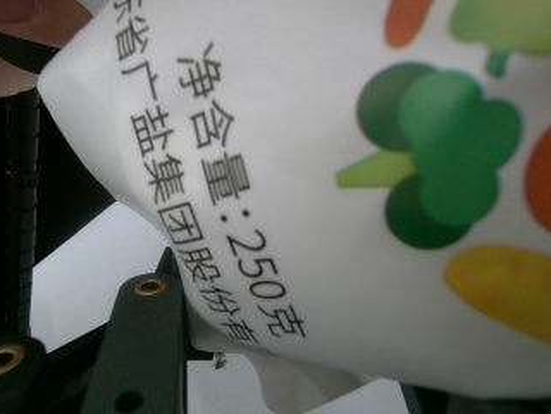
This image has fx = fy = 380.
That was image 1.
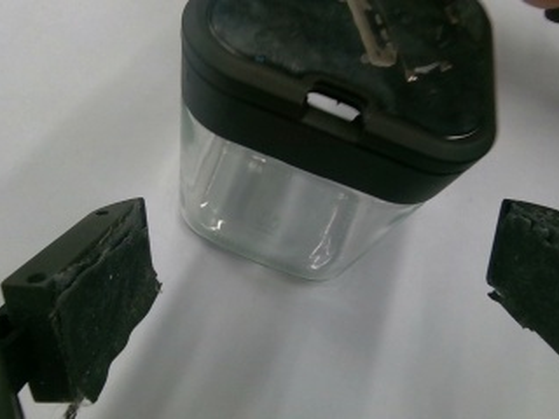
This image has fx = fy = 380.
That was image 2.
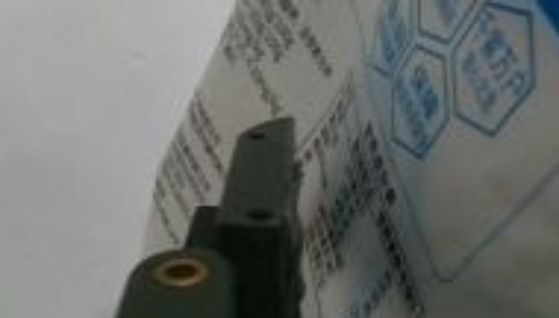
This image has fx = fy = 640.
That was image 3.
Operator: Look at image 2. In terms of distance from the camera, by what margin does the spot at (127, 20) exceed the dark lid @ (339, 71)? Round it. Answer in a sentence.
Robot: The gap is 4 inches.
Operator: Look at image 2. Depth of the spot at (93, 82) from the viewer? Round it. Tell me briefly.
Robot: Close to 7 inches.
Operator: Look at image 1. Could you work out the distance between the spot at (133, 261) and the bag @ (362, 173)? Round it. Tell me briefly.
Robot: Around 11 inches.
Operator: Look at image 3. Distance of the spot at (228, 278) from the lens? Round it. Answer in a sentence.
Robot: The depth is 3 inches.
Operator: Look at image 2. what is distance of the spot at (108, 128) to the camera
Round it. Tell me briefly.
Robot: Approximately 6 inches.
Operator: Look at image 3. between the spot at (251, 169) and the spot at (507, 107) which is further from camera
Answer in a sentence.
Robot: The more distant is the spot at (251, 169).
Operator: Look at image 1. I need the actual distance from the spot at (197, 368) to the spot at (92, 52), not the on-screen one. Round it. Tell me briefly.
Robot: Around 7 inches, point to point.
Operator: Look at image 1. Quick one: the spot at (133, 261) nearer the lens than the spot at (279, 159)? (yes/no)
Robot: no
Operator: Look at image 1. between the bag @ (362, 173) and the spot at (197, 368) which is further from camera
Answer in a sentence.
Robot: The spot at (197, 368) is farther.
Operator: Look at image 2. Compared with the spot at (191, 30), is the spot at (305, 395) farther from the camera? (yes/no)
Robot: yes
